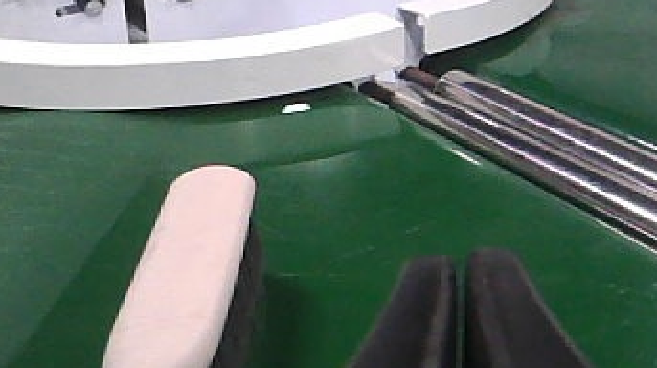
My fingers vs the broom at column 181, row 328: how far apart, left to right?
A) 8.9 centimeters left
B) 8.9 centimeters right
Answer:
A) 8.9 centimeters left
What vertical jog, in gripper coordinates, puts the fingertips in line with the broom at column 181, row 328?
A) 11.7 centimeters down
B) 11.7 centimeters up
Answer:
A) 11.7 centimeters down
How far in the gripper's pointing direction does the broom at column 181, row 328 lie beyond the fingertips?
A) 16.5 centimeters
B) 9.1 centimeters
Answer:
A) 16.5 centimeters
